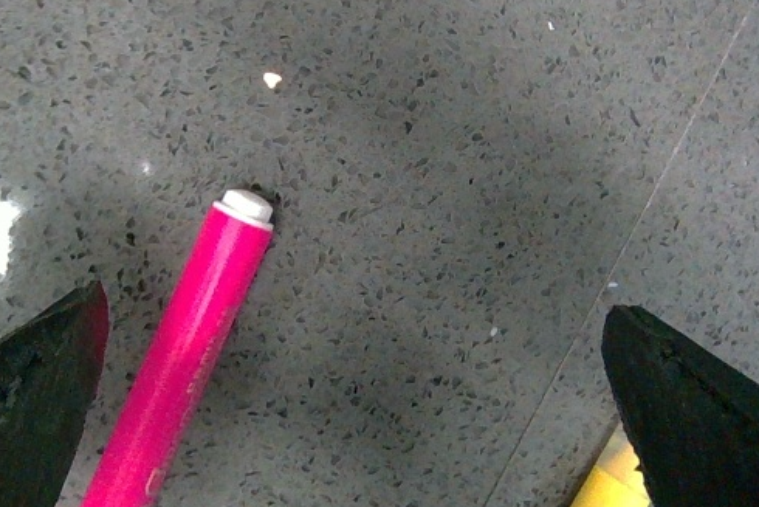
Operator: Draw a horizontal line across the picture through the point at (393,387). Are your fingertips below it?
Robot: No.
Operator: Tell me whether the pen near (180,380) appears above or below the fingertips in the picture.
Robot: In the picture, the pen near (180,380) is below the fingertips.
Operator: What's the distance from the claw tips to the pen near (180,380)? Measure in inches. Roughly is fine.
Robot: The gap is 2 inches.
